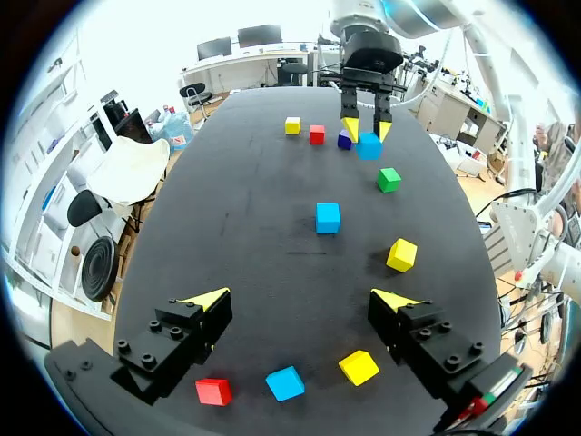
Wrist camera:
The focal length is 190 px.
Input: How far away from the viewer does the spot at pixel (311, 125) sit? No need to be exact.
Output: About 375 millimetres
Input: Camera-to-spot at pixel (296, 170) range? No need to be exact.
Output: About 342 millimetres
Input: Need to know if the spot at pixel (166, 353) is further from the camera than the spot at pixel (254, 257). Yes or no?
Output: No
Input: Estimate the true distance between the spot at pixel (166, 353) and the spot at pixel (266, 73). No need to be exact.
Output: About 3318 millimetres
Input: Estimate the distance from the camera to the spot at pixel (315, 63). No need to be exact.
Output: About 1759 millimetres
